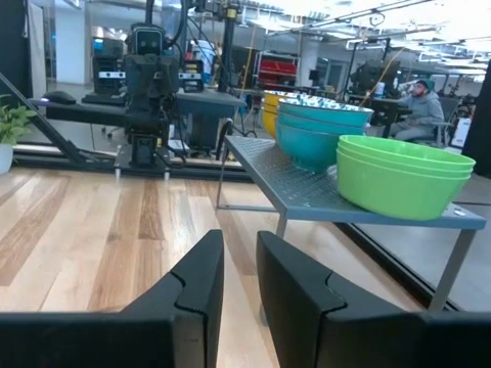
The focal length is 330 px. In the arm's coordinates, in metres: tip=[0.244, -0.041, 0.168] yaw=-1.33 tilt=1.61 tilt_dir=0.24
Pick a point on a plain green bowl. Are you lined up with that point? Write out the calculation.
Plain green bowl: at (407, 195)
Spot straight below the gripper: below the picture
Error right in the picture ~ 0.171 m
Error up in the picture ~ 0.177 m
Picture right, in the arm's axes = (cos(yaw), sin(yaw)) = (cos(-1.33), sin(-1.33)) = (0.238, -0.971)
Picture up, in the arm's axes = (-sin(yaw), cos(yaw)) = (0.971, 0.238)
Move = error right * picture right + error up * picture up = 0.171 * (0.238, -0.971) + 0.177 * (0.971, 0.238) = (0.213, -0.124) m
Target = tip + move = (0.244, -0.041) + (0.213, -0.124) = (0.457, -0.165) m
Distance to move = sqrt(0.213**2 + (-0.124)**2) = 0.246 m
Lined up (within 0.02 m)? 0.246 >= 0.02, so no
